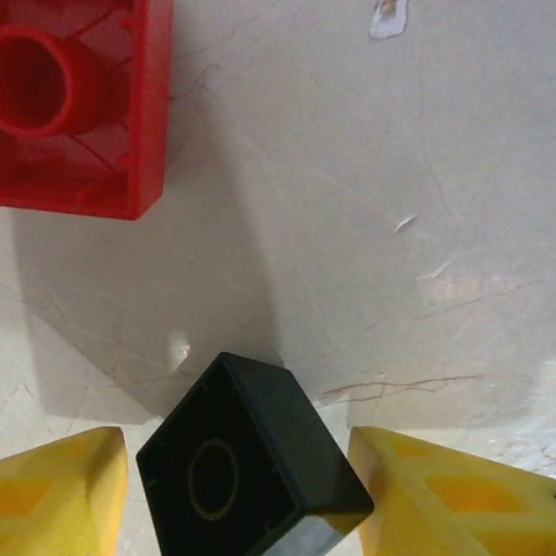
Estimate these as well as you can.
Operator: If you extend the line from the red lego at (19, 104) through the small black lego at (256, 458) beyond the small black lego at (256, 458), does it keep heading left or right horizontally?
Robot: right
Operator: In a horizontally flipped copy of this photo, is the small black lego at (256, 458) to the right or left of the red lego at (19, 104)?
Robot: left
